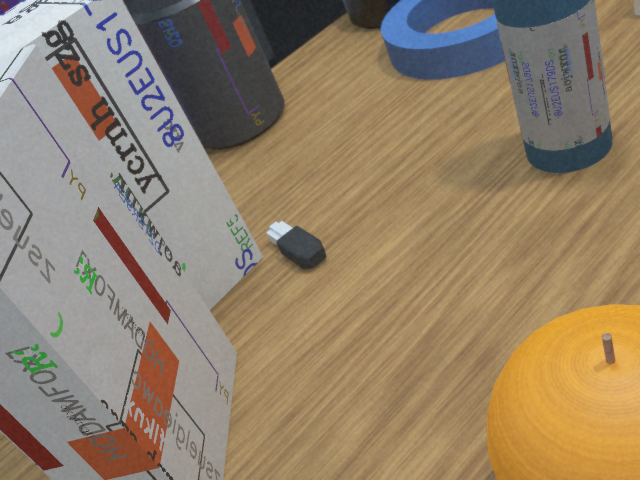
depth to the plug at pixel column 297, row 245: 39.7 cm
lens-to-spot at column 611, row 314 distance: 21.7 cm
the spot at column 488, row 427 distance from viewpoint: 22.8 cm
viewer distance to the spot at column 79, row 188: 26.4 cm
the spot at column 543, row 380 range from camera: 20.8 cm
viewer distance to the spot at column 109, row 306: 26.2 cm
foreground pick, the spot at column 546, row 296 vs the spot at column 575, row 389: The spot at column 575, row 389
